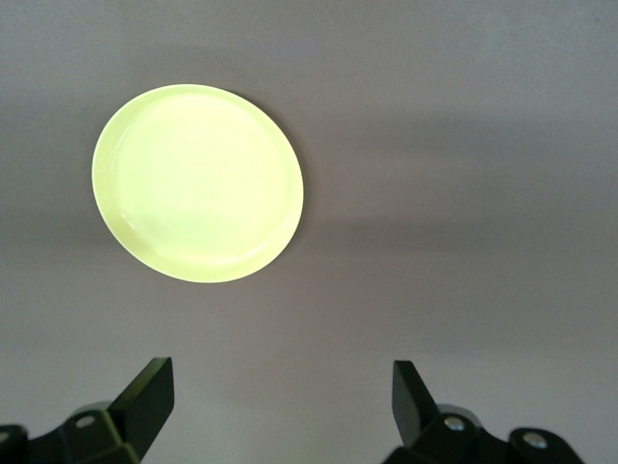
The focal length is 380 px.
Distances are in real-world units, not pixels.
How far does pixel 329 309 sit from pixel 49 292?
296mm

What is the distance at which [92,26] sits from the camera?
11.43 inches

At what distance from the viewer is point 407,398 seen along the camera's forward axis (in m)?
0.124

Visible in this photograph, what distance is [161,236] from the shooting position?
1.194 feet

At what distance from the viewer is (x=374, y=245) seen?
385 mm

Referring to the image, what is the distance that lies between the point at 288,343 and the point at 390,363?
5.08 inches

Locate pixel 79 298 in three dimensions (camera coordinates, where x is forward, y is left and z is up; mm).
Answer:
(392, 245, -68)

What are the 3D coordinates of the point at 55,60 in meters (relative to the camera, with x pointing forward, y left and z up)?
(0.299, 0.207, 0.140)

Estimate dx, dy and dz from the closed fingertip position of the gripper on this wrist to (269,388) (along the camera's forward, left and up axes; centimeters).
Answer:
(29.6, 4.1, -13.1)

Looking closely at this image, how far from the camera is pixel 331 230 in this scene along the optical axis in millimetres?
375

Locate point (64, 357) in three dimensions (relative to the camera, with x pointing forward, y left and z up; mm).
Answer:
(423, 283, -141)

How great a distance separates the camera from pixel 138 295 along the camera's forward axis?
0.395 m

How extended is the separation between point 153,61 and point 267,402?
39.9 cm

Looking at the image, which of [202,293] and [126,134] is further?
[202,293]

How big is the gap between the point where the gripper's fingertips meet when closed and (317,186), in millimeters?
219

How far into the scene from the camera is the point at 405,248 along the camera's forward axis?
0.388 metres

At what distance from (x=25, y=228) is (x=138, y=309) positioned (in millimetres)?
132

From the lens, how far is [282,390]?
0.462m

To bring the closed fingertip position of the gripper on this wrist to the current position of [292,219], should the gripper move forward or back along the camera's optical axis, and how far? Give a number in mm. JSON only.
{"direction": "forward", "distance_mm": 194}

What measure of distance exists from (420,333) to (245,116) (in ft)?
1.011

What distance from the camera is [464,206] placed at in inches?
14.64

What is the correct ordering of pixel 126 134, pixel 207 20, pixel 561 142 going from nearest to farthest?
pixel 207 20, pixel 126 134, pixel 561 142

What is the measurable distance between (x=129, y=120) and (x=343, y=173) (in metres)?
0.191

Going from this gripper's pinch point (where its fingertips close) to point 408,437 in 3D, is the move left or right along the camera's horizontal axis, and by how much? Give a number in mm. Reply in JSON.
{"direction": "right", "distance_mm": 43}

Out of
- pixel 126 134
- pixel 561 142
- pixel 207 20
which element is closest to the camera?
pixel 207 20

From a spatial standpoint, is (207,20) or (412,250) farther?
(412,250)

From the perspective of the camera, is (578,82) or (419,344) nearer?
(578,82)
